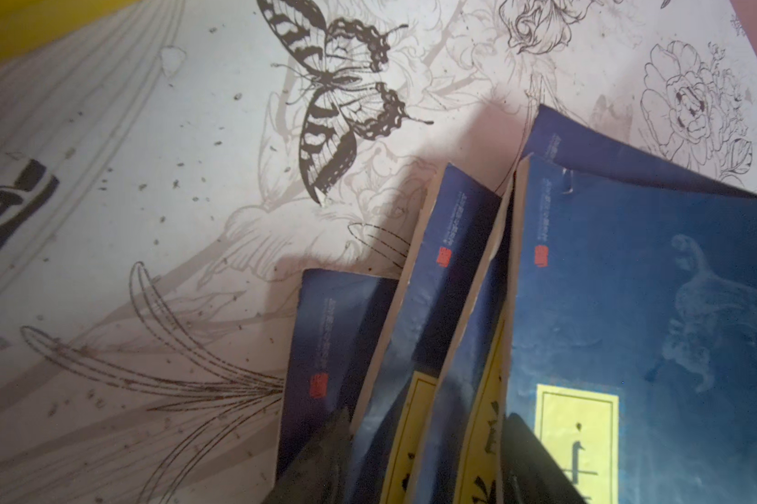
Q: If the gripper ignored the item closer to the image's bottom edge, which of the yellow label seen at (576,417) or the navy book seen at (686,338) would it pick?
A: the navy book
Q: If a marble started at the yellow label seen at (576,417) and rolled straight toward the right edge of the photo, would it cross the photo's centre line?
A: no
